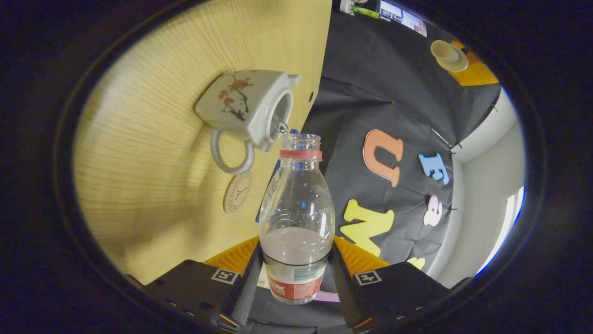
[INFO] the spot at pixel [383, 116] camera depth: 85.1 cm
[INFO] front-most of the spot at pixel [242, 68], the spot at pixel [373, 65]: the spot at pixel [242, 68]
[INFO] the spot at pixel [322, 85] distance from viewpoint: 89.4 cm
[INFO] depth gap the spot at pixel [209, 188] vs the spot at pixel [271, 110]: 7.6 cm
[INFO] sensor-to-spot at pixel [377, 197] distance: 66.9 cm
